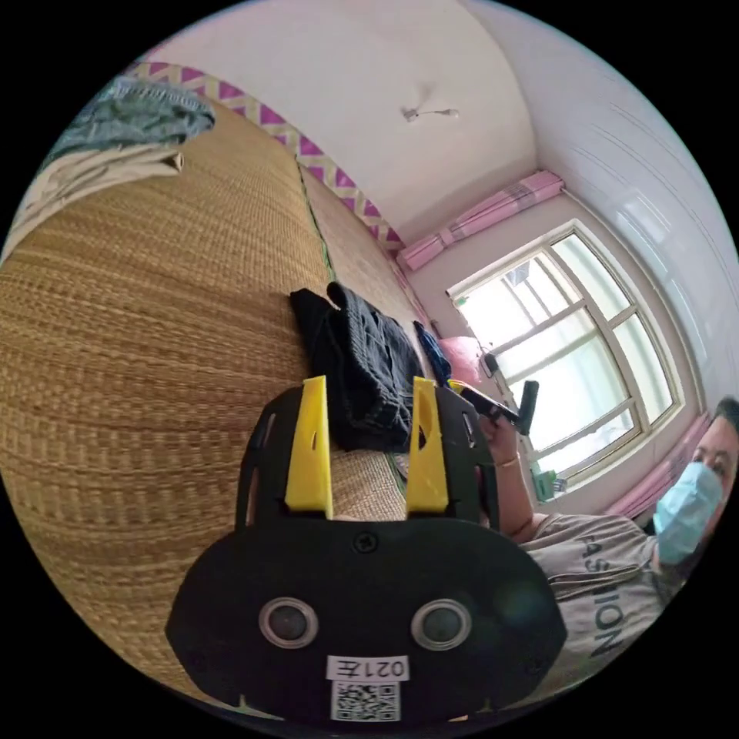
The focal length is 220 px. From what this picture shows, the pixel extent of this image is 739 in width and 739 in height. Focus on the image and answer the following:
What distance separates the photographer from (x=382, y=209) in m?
2.321

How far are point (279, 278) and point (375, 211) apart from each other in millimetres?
2719

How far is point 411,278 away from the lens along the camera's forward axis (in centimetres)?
282.5

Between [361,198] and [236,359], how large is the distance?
280.4cm

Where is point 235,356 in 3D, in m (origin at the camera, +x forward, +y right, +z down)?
(0.232, -0.165, -0.024)

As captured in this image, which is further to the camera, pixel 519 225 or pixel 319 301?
pixel 519 225

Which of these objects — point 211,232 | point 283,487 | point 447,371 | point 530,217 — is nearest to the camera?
point 283,487

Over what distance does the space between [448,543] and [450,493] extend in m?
0.020

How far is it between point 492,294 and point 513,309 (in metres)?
0.355

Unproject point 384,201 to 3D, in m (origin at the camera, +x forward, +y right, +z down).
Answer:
(2.204, 0.165, -2.197)

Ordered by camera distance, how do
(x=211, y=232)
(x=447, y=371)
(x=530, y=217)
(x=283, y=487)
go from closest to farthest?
(x=283, y=487), (x=211, y=232), (x=447, y=371), (x=530, y=217)

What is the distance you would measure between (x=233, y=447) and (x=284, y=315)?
23.9 cm

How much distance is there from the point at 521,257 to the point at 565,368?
154.4cm

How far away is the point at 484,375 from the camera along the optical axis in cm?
222.8

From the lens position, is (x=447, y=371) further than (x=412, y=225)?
No

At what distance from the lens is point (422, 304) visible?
2.686m

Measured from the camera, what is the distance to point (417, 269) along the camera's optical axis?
2.794 m

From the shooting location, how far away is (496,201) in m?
2.040

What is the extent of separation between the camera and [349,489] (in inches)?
11.42

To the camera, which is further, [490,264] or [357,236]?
[490,264]

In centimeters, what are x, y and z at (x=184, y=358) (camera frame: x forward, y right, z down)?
(17.4, -19.3, -1.8)

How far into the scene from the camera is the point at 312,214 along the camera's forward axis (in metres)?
0.808

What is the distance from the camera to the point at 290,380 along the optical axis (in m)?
0.296
